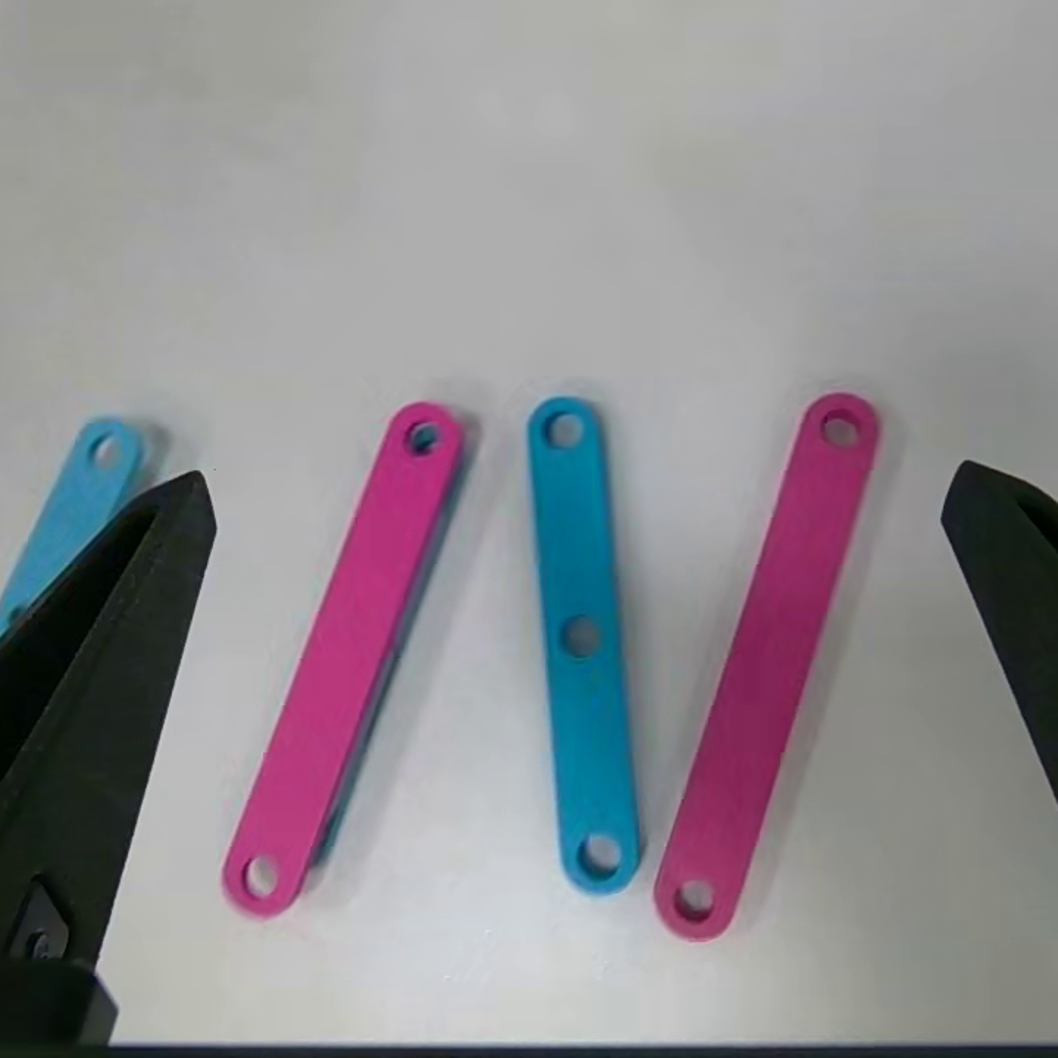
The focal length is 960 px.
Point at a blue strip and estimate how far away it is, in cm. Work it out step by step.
Position in the image: (592, 754)
Edges: (565, 397), (604, 892)
Size in the image = sqrt((604 - 565)^2 + (892 - 397)^2) = 497 px
Actual size ≈ 11.6 cm
Depth = focal length * actual size / size in the image = 960 * 11.6 / 497 = 22.4 cm
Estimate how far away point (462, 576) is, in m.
0.240
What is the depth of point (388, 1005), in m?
0.224
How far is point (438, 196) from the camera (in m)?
0.261
